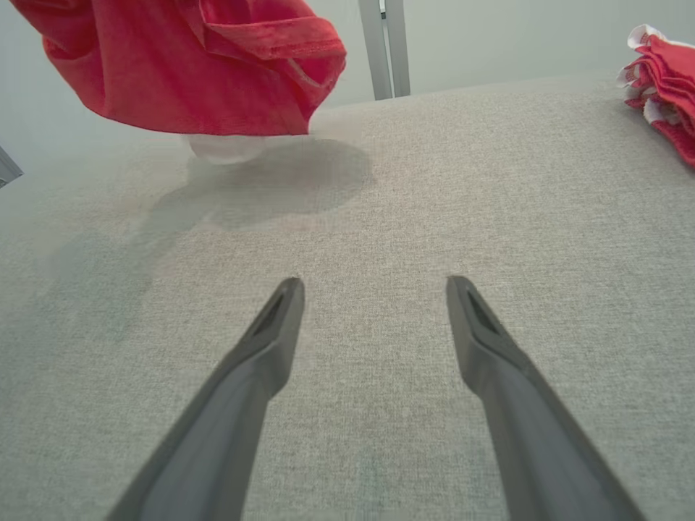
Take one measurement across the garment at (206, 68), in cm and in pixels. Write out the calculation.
True span ≈ 20.2 cm
Opposite edges: (56, 68), (343, 68)
Span in the image = 343 - 56 = 287 px
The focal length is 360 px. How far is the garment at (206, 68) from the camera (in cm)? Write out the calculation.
Depth = focal length · true span / span in the image = 360 · 20.2 / 287 = 25.3 cm
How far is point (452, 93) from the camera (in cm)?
42.2
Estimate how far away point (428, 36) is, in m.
0.658
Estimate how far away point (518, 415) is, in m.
0.068
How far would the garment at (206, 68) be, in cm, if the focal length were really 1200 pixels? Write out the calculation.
Depth = focal length · true span / span in the image = 1200 · 20.2 / 287 = 84.5 cm
